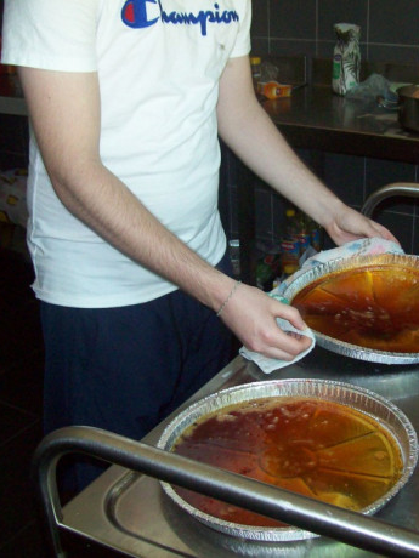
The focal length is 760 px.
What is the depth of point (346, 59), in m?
2.73
